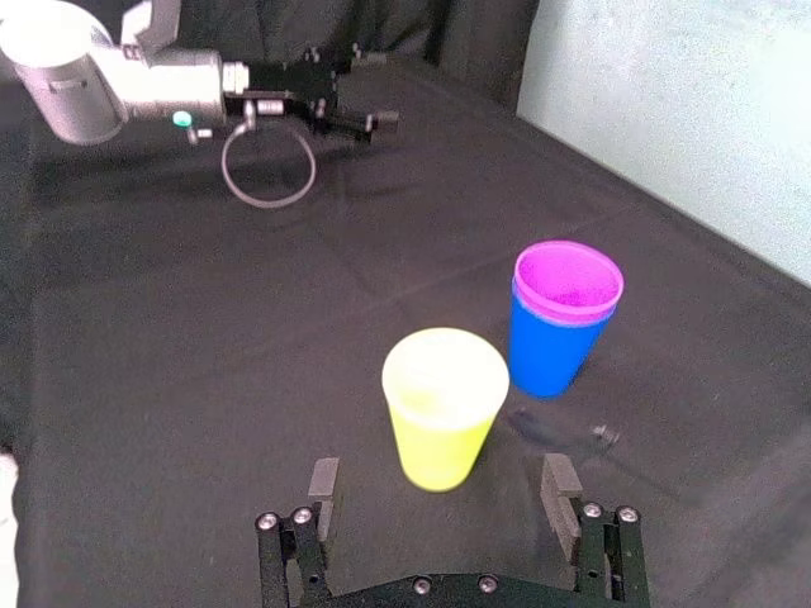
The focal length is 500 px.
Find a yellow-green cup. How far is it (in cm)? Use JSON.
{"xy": [446, 379], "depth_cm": 26.4}
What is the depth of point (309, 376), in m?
0.356
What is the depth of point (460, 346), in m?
0.270
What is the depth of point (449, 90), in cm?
75.9
